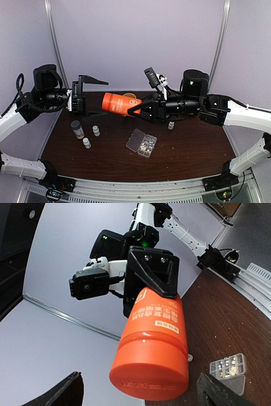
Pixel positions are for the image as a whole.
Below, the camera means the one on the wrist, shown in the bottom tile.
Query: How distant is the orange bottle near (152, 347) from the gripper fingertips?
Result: 0.035 m
